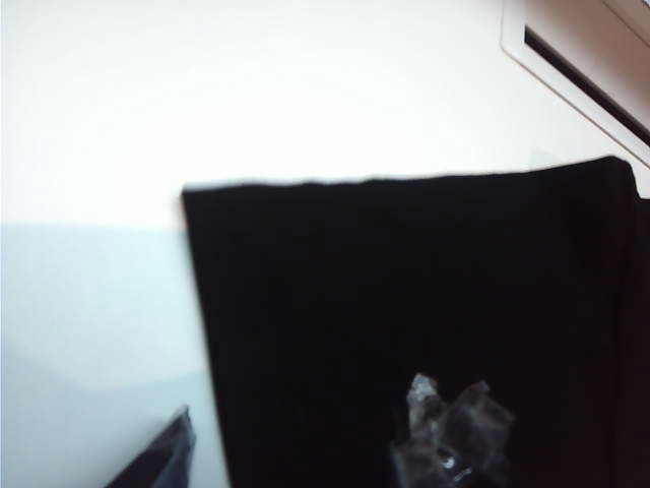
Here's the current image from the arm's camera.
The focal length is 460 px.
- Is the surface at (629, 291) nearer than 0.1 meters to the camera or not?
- No
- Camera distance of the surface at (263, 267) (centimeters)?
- Roughly 12.7 centimeters
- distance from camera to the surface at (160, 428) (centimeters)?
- Roughly 10.4 centimeters
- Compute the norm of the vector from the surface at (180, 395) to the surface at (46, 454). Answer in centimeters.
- Roughly 2.8 centimeters
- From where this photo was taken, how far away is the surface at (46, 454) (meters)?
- Roughly 0.092 meters
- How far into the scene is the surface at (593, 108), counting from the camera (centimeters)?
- Roughly 25.1 centimeters
